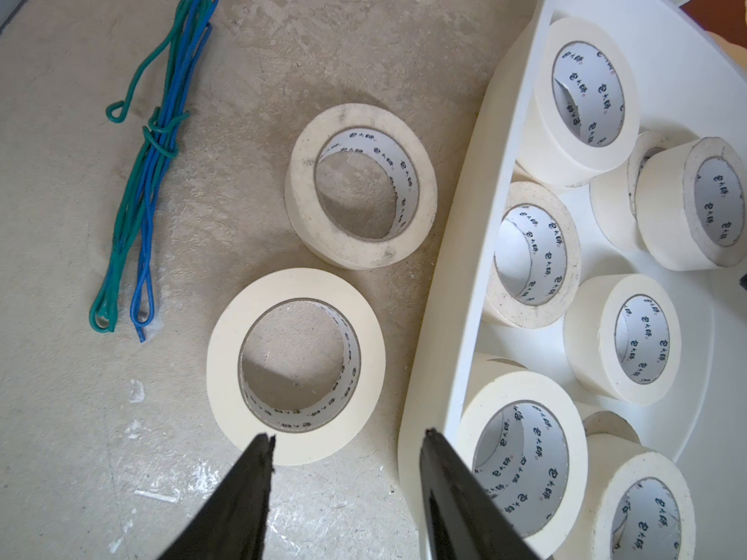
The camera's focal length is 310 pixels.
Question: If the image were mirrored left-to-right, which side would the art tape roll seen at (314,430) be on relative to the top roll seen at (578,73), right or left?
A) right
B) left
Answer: A)

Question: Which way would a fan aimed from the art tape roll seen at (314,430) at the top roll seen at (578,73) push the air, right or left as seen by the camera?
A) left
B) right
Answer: B)

